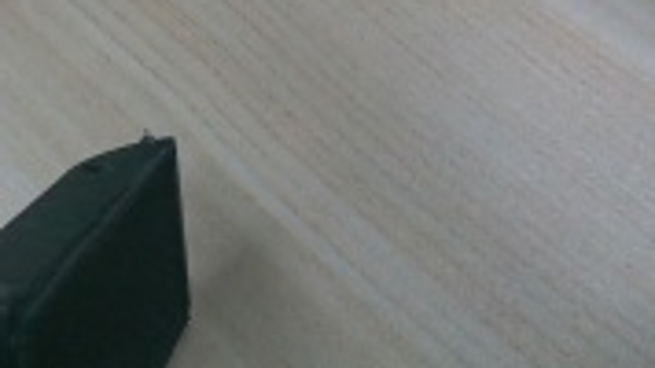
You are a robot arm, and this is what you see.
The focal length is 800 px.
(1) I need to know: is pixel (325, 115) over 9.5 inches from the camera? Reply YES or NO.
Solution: NO
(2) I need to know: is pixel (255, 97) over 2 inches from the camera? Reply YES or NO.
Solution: YES
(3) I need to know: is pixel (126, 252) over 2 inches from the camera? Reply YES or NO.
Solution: YES
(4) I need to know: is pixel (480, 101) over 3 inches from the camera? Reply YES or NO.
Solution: YES
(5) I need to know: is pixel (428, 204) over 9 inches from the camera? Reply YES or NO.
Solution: NO
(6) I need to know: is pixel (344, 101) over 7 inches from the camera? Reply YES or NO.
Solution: NO
